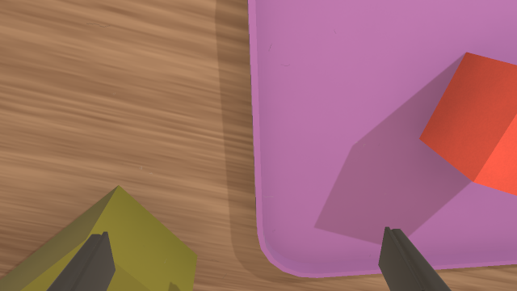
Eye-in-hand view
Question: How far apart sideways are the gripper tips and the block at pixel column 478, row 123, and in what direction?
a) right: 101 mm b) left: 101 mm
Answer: a)

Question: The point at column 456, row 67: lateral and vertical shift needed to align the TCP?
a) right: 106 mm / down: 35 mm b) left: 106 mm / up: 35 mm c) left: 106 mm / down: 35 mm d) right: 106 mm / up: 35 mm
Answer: d)

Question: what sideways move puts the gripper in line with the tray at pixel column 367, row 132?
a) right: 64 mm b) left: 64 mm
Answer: a)

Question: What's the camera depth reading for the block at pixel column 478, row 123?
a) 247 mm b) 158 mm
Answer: b)

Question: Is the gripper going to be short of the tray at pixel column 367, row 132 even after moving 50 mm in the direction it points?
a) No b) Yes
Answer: b)

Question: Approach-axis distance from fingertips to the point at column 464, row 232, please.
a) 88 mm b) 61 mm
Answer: a)

